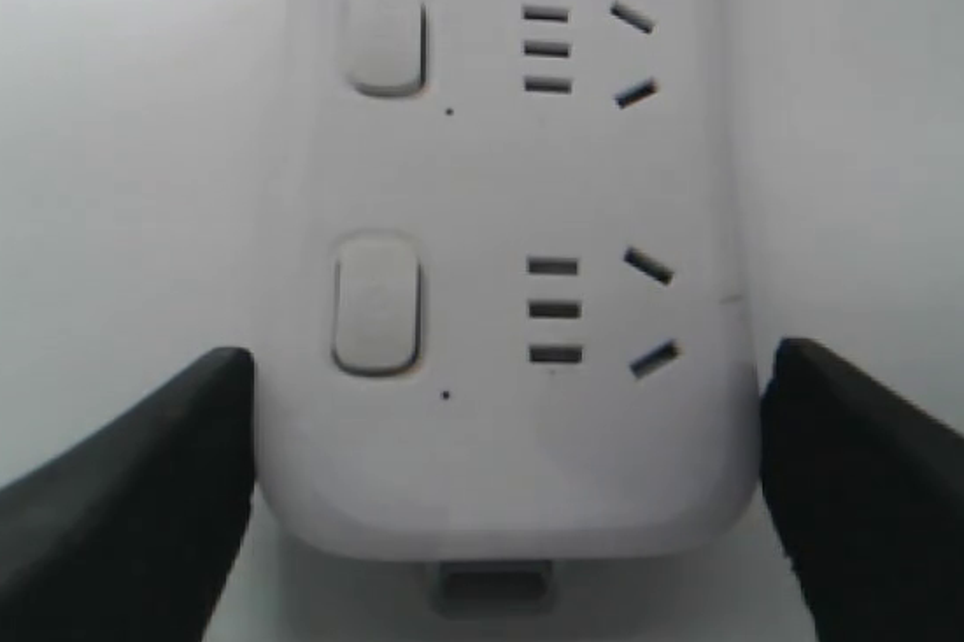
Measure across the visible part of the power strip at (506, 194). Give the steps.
Real size ≈ 6.9 cm
Edges: (269, 194), (728, 194)
Size in the image = 728 - 269 = 459 px
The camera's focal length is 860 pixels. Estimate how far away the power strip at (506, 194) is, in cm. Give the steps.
Distance from the camera = focal length * real size / size in the image = 860 * 6.9 / 459 = 12.9 cm
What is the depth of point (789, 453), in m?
0.086
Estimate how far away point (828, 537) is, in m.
0.070
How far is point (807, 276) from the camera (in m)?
0.162
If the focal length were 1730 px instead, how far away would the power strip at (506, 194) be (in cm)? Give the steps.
Distance from the camera = focal length * real size / size in the image = 1730 * 6.9 / 459 = 26.0 cm
